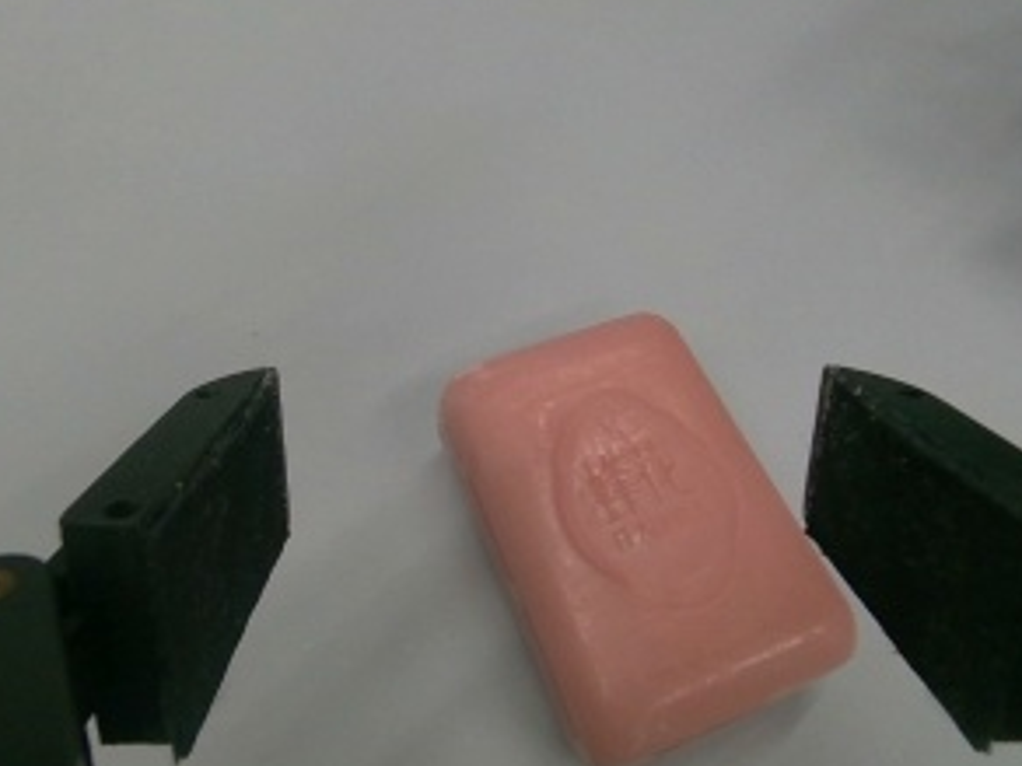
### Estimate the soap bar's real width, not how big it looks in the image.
Approx. 5.2 centimeters

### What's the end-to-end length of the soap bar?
Approx. 7.5 centimeters

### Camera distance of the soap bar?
Approx. 12.9 centimeters

